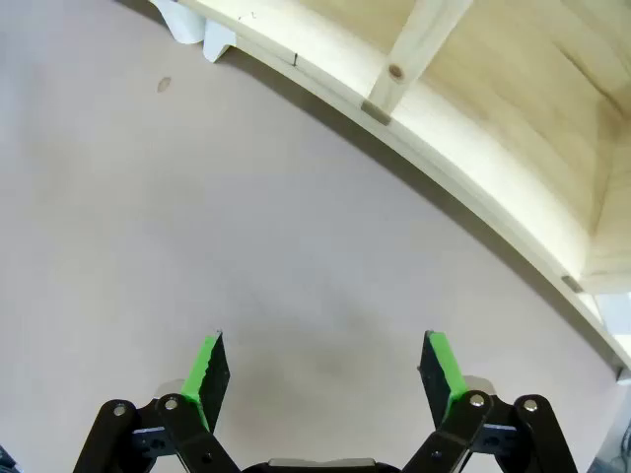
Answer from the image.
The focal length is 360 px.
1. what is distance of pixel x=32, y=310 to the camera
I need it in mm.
About 221 mm.
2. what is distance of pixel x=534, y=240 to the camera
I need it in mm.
About 212 mm.
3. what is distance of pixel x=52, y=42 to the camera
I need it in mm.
About 255 mm.
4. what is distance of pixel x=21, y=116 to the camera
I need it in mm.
About 241 mm.
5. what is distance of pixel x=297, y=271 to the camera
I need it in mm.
About 254 mm.
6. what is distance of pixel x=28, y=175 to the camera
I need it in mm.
About 236 mm.
